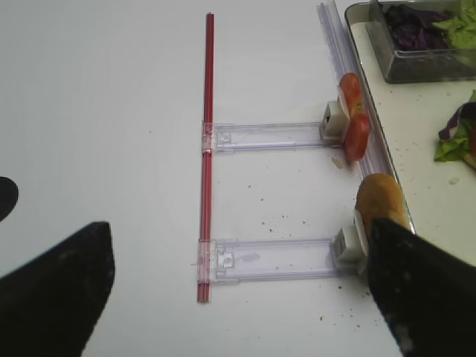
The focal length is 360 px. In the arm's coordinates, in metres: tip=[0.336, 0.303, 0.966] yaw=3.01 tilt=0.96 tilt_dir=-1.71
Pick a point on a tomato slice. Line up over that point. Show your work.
Tomato slice: at (355, 140)
Spot straight below the gripper: (236, 338)
Error right in the image ≈ 0.114 m
Error up in the image ≈ 0.162 m
Image right, in the arm's axes = (cos(yaw), sin(yaw)) = (cos(3.01), sin(3.01)) = (-0.991, 0.131)
Image up, in the arm's axes = (-sin(yaw), cos(yaw)) = (-0.131, -0.991)
Move = error right × image right + error up × image up = 0.114 × (-0.991, 0.131) + 0.162 × (-0.131, -0.991) = (-0.134, -0.146) m
Goal = tip + move = (0.336, 0.303) + (-0.134, -0.146) = (0.202, 0.157) m
Distance to move = √((-0.134)² + (-0.146)²) = 0.198 m
Lined up to begin with (within 0.02 m)? 0.198 ≥ 0.02, so no
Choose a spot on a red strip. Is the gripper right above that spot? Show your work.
Red strip: at (205, 219)
Spot straight below the gripper: (236, 338)
Error right in the image ≈ -0.029 m
Error up in the image ≈ 0.104 m
Image right, in the arm's axes = (cos(yaw), sin(yaw)) = (cos(3.01), sin(3.01)) = (-0.991, 0.131)
Image up, in the arm's axes = (-sin(yaw), cos(yaw)) = (-0.131, -0.991)
Move = error right × image right + error up × image up = -0.029 × (-0.991, 0.131) + 0.104 × (-0.131, -0.991) = (0.015, -0.107) m
Goal = tip + move = (0.336, 0.303) + (0.015, -0.107) = (0.351, 0.196) m
Distance to move = √(0.015² + (-0.107)²) = 0.108 m
Lined up (within 0.02 m)? 0.108 ≥ 0.02, so no
